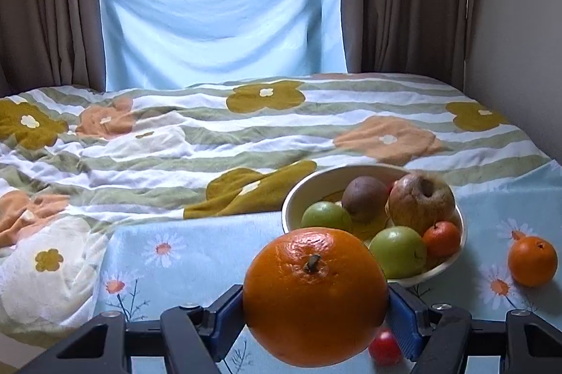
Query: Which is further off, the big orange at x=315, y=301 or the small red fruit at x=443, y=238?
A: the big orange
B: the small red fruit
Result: B
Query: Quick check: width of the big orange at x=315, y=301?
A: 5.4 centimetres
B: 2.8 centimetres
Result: A
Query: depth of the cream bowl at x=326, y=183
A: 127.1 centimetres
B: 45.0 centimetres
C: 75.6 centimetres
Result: B
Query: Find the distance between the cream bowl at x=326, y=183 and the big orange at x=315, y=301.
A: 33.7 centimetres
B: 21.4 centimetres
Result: A
